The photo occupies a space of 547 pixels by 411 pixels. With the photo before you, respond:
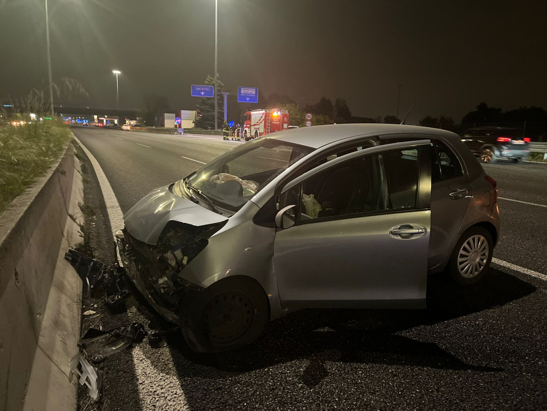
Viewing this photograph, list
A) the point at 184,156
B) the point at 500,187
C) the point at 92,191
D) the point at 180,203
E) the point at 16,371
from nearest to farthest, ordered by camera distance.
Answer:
1. the point at 16,371
2. the point at 180,203
3. the point at 92,191
4. the point at 500,187
5. the point at 184,156

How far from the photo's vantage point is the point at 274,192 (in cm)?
275

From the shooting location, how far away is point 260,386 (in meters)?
2.35

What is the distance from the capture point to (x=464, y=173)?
11.8 feet

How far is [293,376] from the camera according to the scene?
8.05ft

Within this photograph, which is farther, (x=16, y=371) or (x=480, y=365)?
(x=480, y=365)

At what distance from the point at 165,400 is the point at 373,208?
6.60 ft

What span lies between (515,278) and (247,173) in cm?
745

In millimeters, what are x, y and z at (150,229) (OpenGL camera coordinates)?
(-1018, -202, -3039)

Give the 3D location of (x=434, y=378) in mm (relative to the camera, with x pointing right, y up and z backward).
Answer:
(1082, -1158, -2453)

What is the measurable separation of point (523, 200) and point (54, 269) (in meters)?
9.15

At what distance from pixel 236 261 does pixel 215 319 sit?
1.46 feet

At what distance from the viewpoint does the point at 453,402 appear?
2244 mm

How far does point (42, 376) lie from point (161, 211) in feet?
4.93

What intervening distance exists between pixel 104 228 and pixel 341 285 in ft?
12.6

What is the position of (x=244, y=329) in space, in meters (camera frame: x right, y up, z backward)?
(-0.21, -0.91, -2.68)

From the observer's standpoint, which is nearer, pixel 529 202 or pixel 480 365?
pixel 480 365

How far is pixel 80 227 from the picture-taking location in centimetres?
504

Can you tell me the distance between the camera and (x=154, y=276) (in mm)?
2711

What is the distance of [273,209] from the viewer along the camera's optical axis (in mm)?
2699

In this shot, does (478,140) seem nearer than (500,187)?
No

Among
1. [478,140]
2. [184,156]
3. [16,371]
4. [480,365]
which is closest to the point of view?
[16,371]

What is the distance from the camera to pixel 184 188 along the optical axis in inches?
144
